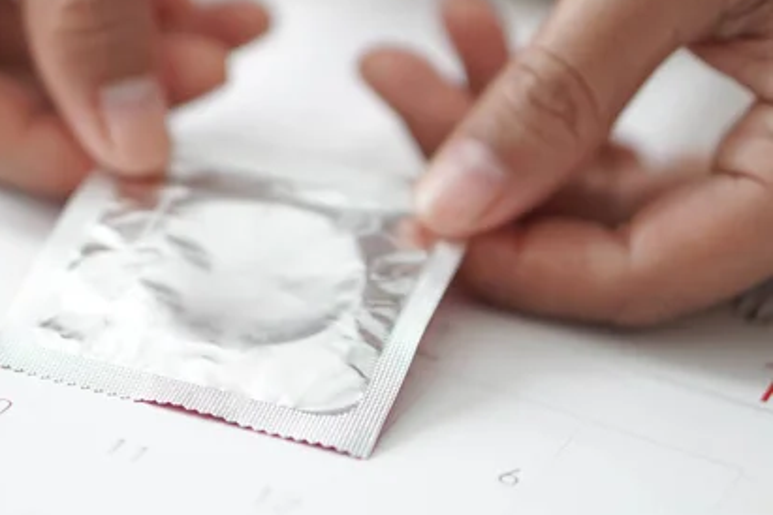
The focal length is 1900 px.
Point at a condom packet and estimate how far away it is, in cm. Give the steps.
Position in the image: (236, 297)
Edge pixels: (17, 297), (439, 297)
Span in the image = 439 - 17 = 422 px
Actual span: about 5.6 cm
Depth = focal length * actual span / span in the image = 1900 * 5.6 / 422 = 25.2 cm
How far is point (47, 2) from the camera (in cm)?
26.4
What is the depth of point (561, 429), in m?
0.238
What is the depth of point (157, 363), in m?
0.243
